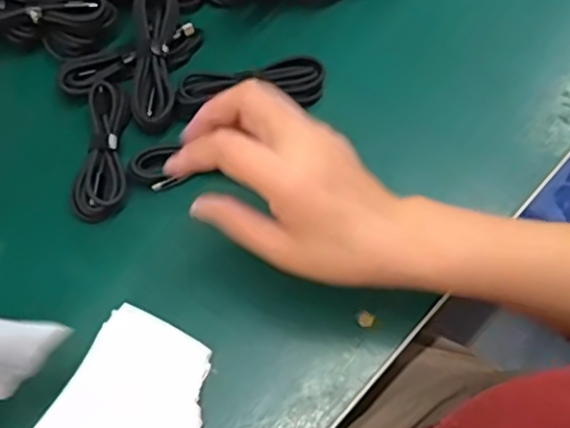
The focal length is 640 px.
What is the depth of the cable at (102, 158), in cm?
47.1
